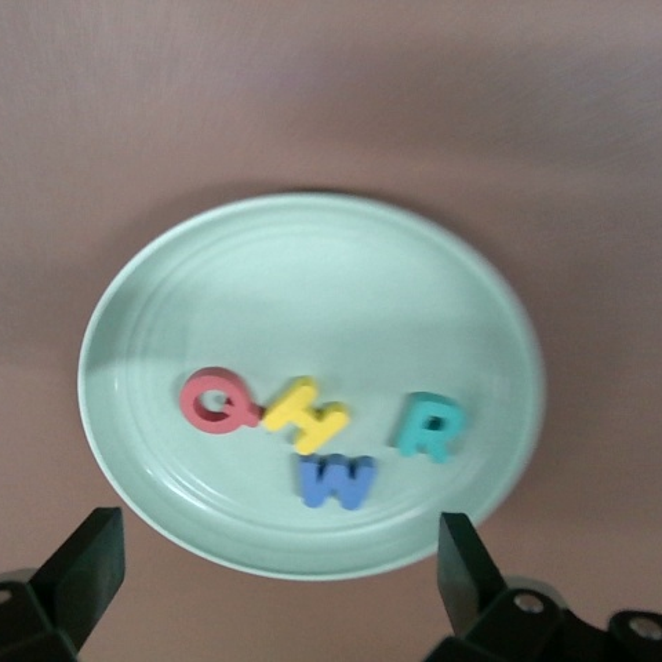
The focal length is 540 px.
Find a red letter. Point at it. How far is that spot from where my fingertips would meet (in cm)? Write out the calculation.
Where the fingertips would meet: at (282, 539), depth ≈ 16.4 cm
Red letter: at (239, 413), depth ≈ 25.3 cm
Ahead = object depth - fingertip depth = 25.3 - 16.4 = 8.9 cm
Right of the fingertips ≈ -2.6 cm
Down from the fingertips ≈ -2.6 cm
Total distance = √(ahead² + right² + down²) = √(8.9² + (-2.6)² + (-2.6)²) = 9.6 cm
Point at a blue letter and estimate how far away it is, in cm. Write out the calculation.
Position in the image: (328, 475)
Edges: (301, 482), (371, 482)
Size in pixels = 371 - 301 = 70 px
Actual size ≈ 3.6 cm
Depth = focal length × actual size / size in pixels = 540 × 3.6 / 70 = 27.8 cm
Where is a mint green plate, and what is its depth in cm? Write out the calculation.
Position in the image: (344, 290)
Edges: (79, 386), (542, 386)
Size in pixels = 542 - 79 = 463 px
Actual size ≈ 19.6 cm
Depth = focal length × actual size / size in pixels = 540 × 19.6 / 463 = 22.9 cm
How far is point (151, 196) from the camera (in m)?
0.22
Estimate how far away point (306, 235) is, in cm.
22.0
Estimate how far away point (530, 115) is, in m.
0.20
